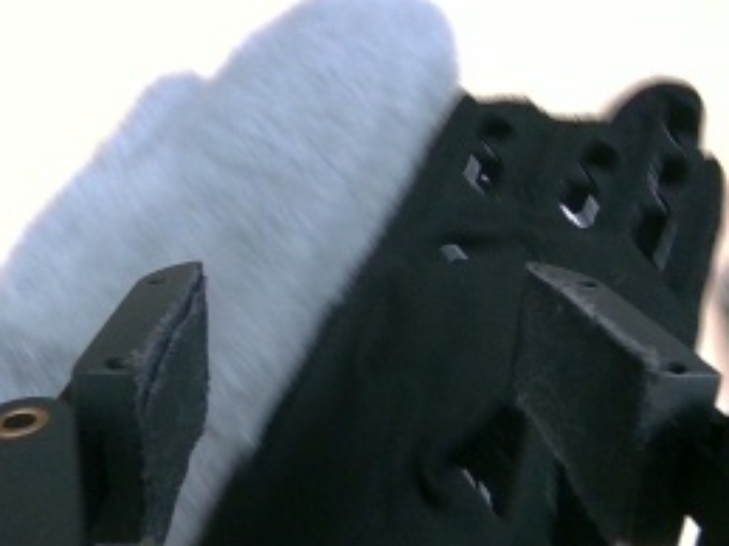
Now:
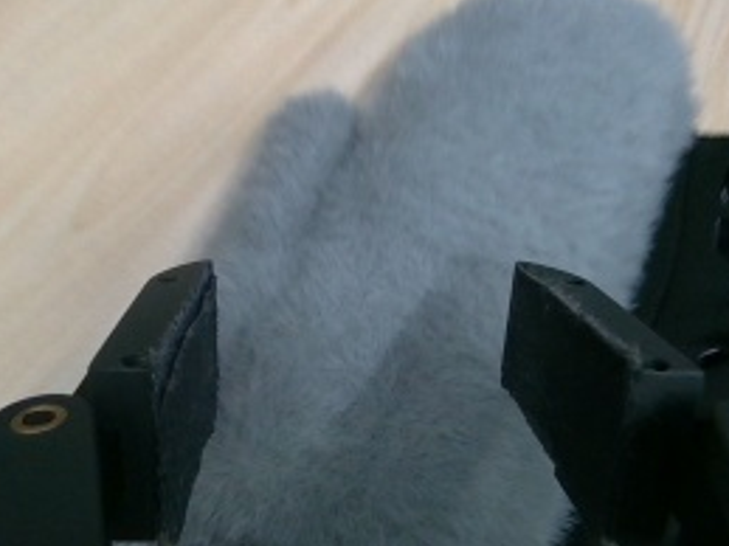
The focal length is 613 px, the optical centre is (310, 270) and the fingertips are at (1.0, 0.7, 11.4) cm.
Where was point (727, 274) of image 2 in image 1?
[469, 192]
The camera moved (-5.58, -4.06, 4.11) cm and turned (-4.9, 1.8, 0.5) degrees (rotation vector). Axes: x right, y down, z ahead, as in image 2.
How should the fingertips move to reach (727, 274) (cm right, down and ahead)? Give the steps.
Same point in image 1: (469, 192)
Lens distortion: small
With the camera's turn undone = (469, 192) rotated by (4.9, -1.8, -0.5) degrees = (450, 137)
Disparity in x = 450 − 727 = -277 px
Pixels from centre = 450 − 310 = 140 px
Depth = (focal length × move right − pixels from centre × move ahead) / disparity = (613 × (-5.58) − 140 × 4.11) / (-277) = (-3420.54 − 575.4) / (-277) = -3995.94 / (-277) = 14.4 cm
Right of the camera = (x − centre x) × depth / focal length = (727 − 310) × 14.4 / 613 = 9.8 cm
Down from the camera = (y − centre y) × depth / focal length = (274 − 270) × 14.4 / 613 = 0.1 cm
From the fingertips = (right, down, depth) − fingertips = (9.8, 0.1, 14.4) − (1.0, 0.7, 11.4) = (8.8, -0.6, 3.0) cm
Between the fingers? no
